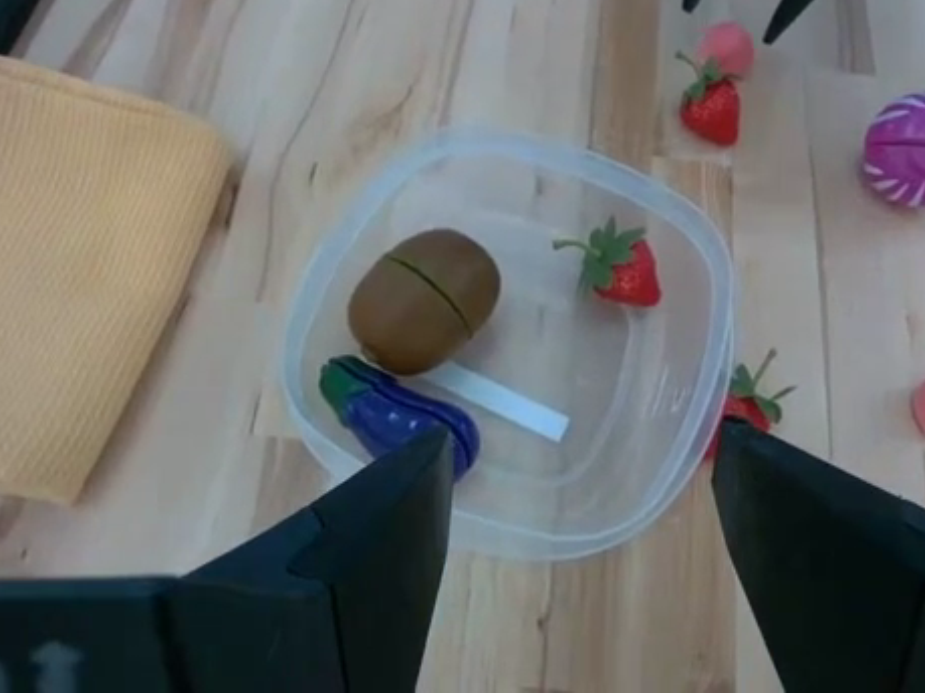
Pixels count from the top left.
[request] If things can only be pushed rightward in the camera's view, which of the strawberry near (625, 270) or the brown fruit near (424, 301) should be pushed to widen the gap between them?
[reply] The strawberry
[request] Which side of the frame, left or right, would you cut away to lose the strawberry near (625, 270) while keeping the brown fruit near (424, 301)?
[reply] Right
